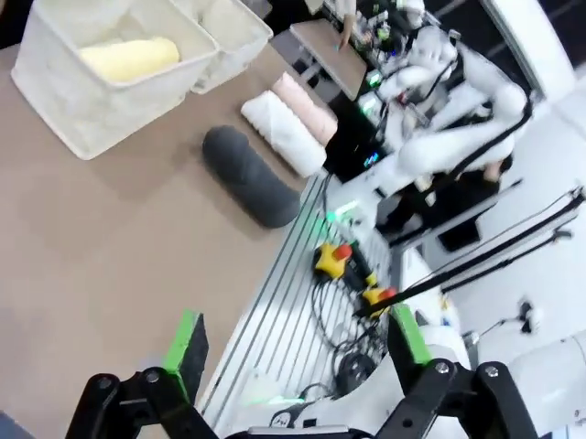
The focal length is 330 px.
Question: Planning a pinch grasp on the grey towel located at <247, 178>: how wide is it? [cm] Number only.
Answer: 8.3

Question: Figure out the length of the grey towel located at <247, 178>. [cm] Number only.
Answer: 21.2

Question: What's the depth to the brown table located at <82, 247>? [cm] Number only.
Answer: 34.1

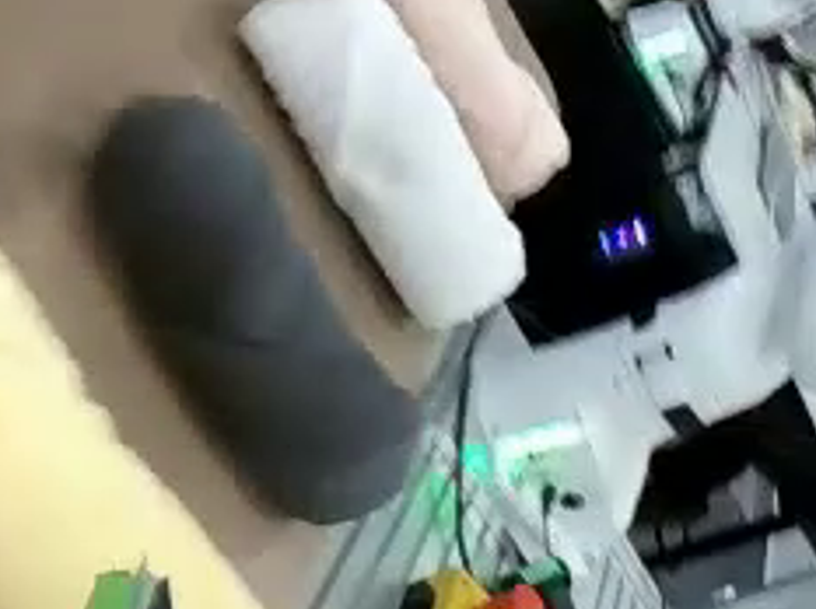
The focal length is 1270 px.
Question: Planning a pinch grasp on the dark grey towel located at <239, 299>: how wide is it? [cm] Number only.
Answer: 8.3

Question: Figure out the length of the dark grey towel located at <239, 299>. [cm] Number only.
Answer: 21.0

Question: What's the depth to the white towel located at <383, 131>? [cm] Number only.
Answer: 70.1

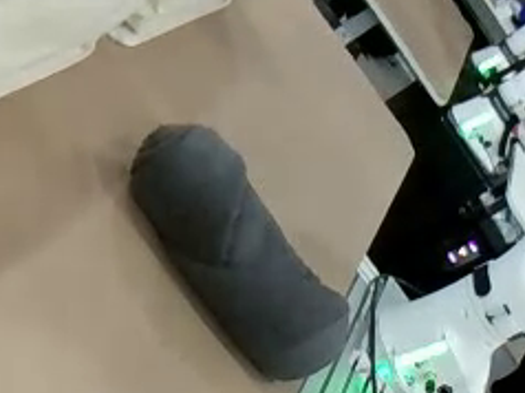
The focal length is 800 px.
Question: What's the depth to the grey towel located at <241, 248>? [cm] Number only.
Answer: 55.7

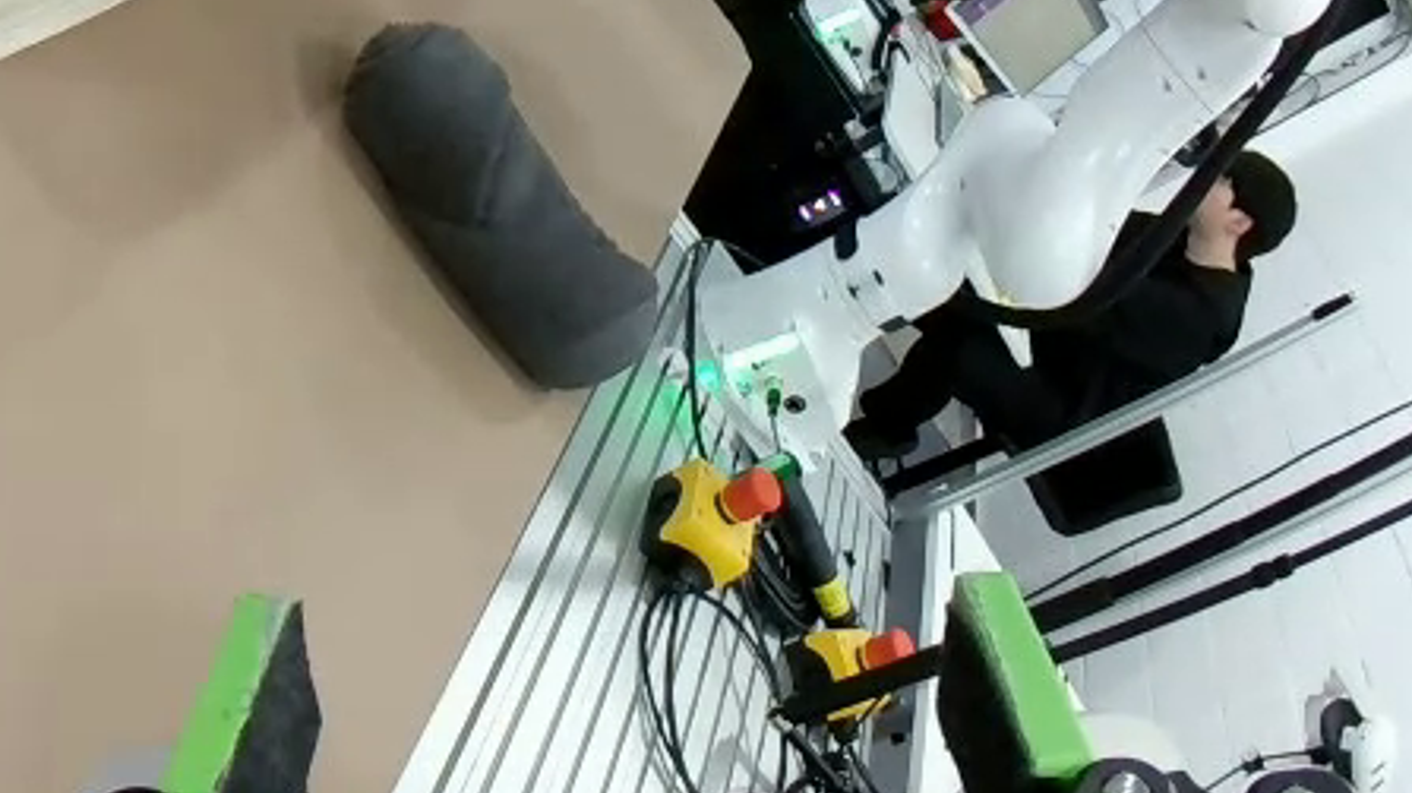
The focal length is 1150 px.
Question: What's the depth to the grey towel located at <494, 197>? [cm] Number only.
Answer: 55.5

